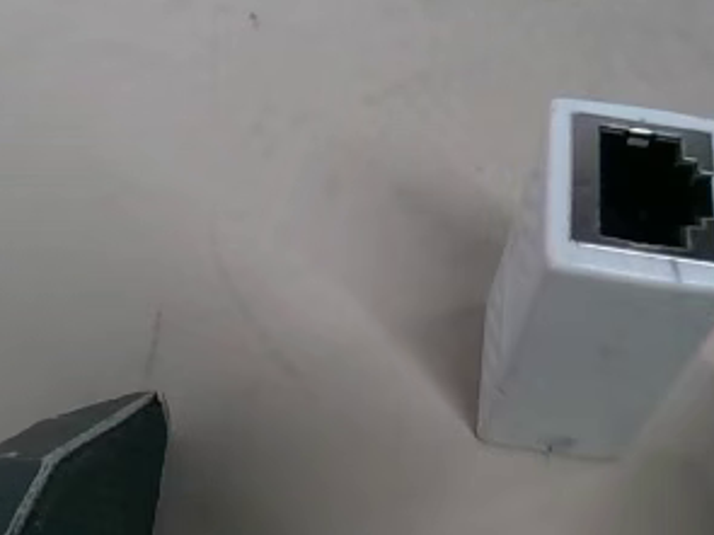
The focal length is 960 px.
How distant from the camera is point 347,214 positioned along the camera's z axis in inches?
4.73

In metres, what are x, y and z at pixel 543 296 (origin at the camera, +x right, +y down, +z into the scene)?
(0.016, 0.003, 0.083)

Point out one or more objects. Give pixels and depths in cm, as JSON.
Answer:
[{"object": "white coupler", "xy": [615, 277], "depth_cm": 8.1}]

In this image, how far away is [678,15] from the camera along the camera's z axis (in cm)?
14.7

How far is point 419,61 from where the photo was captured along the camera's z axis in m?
0.137

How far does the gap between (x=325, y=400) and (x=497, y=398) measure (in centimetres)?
2.0

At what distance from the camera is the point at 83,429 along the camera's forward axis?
0.267 ft

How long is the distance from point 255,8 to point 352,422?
6.6cm

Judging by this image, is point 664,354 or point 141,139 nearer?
point 664,354

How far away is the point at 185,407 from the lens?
0.104 meters

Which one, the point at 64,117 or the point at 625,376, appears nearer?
the point at 625,376

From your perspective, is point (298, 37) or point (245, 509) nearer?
point (245, 509)

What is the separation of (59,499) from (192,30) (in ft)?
0.270

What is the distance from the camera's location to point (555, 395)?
9.3 cm

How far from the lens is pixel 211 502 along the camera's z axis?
98 mm

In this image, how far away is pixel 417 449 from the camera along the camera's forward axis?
0.103m

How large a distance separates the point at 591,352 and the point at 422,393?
0.025m

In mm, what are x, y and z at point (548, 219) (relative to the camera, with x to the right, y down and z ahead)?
(17, -4, 83)
